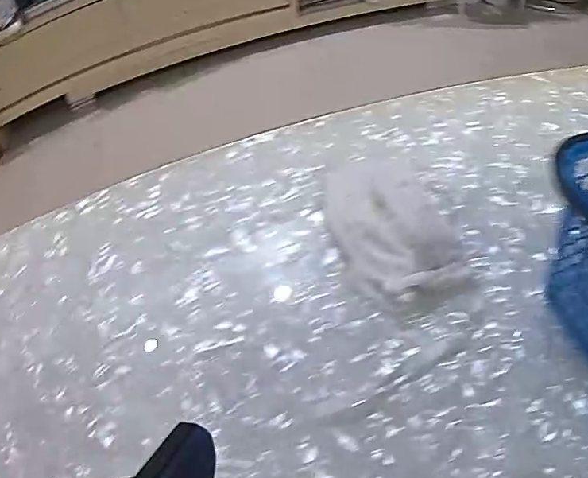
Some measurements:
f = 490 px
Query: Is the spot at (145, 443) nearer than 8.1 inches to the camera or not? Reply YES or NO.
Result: NO
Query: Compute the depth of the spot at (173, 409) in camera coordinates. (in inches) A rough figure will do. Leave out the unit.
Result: 14
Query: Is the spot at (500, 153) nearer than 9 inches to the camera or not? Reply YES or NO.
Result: NO
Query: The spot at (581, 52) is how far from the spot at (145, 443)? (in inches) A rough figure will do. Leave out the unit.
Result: 72
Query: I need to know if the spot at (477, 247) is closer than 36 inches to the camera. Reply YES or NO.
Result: YES
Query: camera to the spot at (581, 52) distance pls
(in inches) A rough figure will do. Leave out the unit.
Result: 58
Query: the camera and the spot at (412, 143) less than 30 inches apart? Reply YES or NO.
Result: YES
